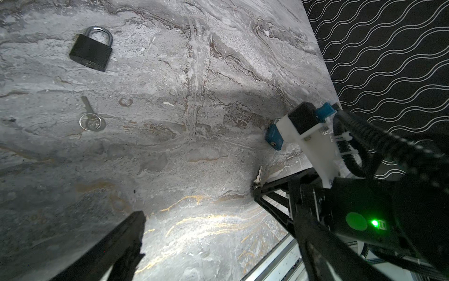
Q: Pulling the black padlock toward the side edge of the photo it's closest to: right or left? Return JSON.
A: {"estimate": "left"}
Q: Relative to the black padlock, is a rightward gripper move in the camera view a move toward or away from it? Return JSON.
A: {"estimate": "away from"}
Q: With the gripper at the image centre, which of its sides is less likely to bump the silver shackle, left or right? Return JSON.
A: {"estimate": "right"}
